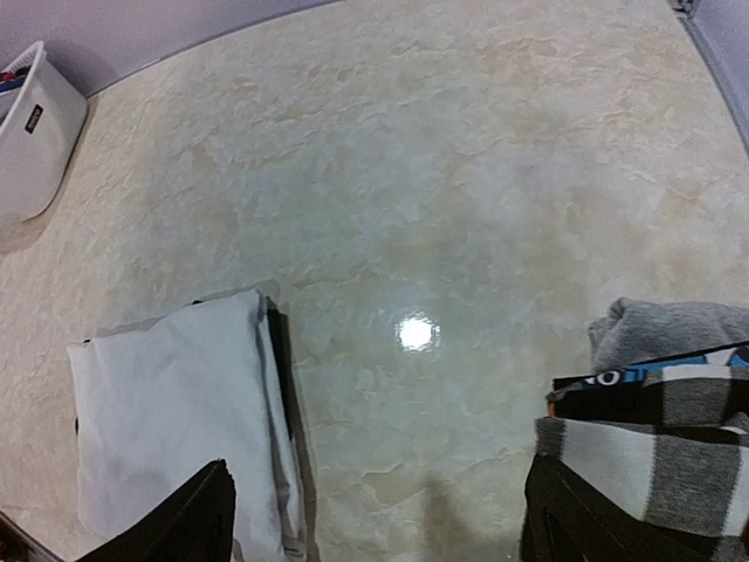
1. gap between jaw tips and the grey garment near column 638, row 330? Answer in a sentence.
Measured at the fingertips, my distance to the grey garment near column 638, row 330 is 19.4 centimeters.
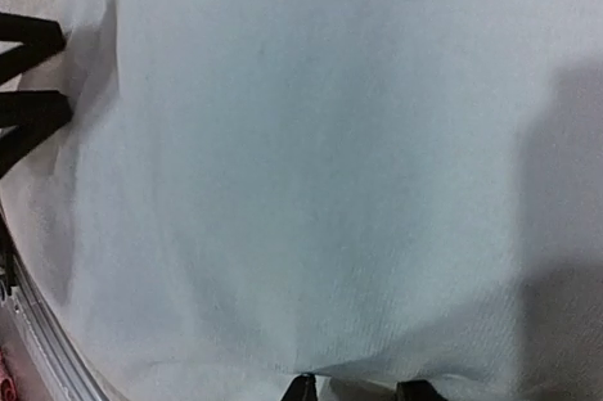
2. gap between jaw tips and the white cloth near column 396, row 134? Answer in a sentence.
Measured at the fingertips, my distance to the white cloth near column 396, row 134 is 6.0 centimeters.
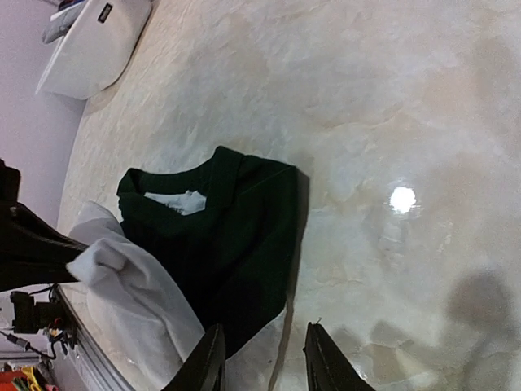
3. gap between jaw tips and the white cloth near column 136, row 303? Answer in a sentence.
Measured at the fingertips, my distance to the white cloth near column 136, row 303 is 6.7 centimeters.
